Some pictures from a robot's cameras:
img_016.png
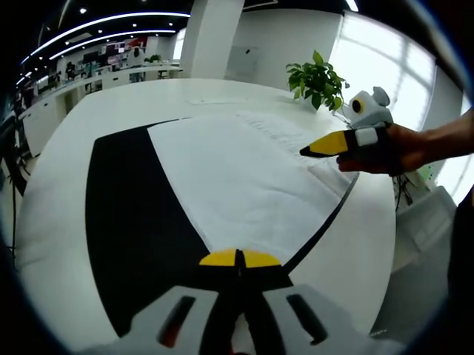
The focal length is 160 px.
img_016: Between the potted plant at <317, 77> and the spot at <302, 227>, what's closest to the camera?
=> the spot at <302, 227>
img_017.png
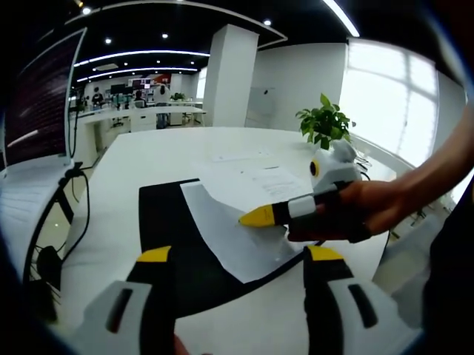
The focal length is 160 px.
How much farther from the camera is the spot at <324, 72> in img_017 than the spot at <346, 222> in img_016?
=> 180.7 cm
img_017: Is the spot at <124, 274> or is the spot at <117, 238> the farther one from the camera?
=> the spot at <117, 238>
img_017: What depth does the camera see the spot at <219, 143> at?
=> 76.2 cm
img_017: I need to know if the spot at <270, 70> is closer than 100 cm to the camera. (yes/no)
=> no
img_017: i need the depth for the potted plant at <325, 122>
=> 81.0 cm
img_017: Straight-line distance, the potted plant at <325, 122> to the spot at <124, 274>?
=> 108.3 cm
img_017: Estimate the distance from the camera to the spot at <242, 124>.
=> 314.5 cm
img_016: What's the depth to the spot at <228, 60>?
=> 286.7 cm
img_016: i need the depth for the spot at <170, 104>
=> 36.9 cm
